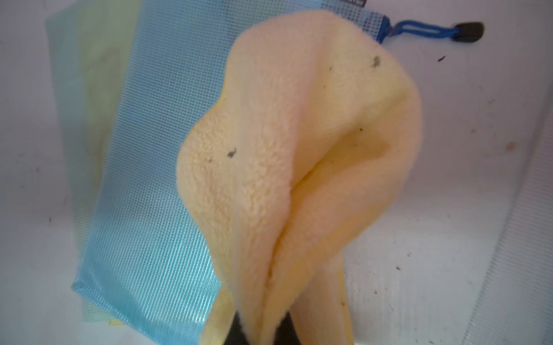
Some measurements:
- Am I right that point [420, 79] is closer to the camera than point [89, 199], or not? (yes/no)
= yes
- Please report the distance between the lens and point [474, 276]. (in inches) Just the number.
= 6.0
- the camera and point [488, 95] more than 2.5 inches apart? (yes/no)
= yes
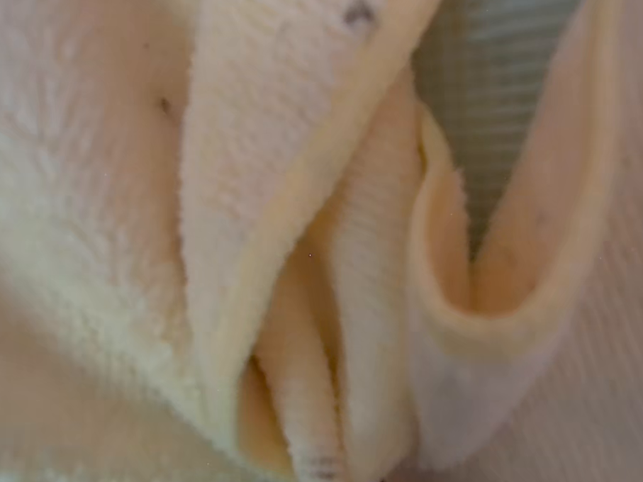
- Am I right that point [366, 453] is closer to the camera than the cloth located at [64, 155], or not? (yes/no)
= no
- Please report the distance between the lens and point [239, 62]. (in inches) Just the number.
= 2.4
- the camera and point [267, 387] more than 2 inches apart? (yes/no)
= yes
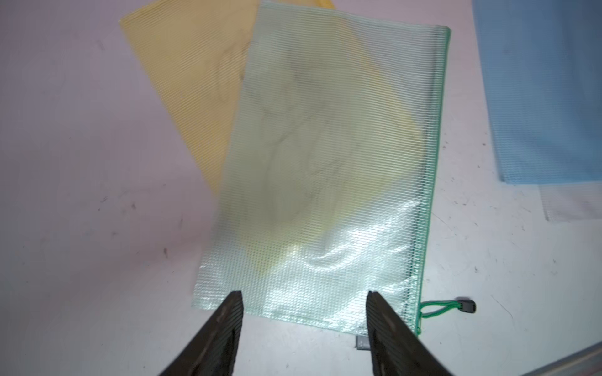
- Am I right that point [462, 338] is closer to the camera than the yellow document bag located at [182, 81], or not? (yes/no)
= yes
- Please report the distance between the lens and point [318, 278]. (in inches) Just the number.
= 9.1
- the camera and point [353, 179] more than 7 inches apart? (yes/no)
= yes
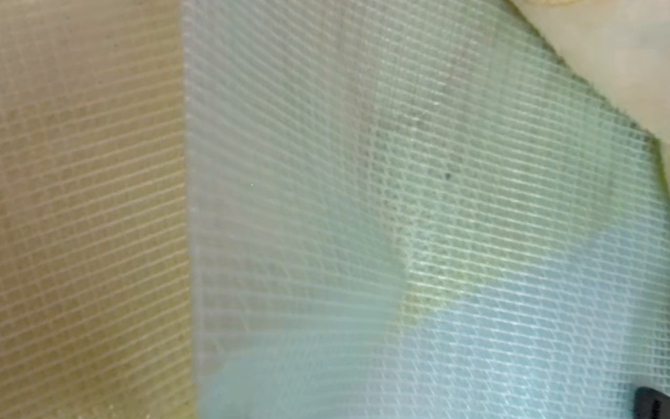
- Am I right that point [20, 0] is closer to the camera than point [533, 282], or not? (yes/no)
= yes
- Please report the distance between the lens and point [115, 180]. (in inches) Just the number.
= 4.2
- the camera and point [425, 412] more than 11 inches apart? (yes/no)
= no
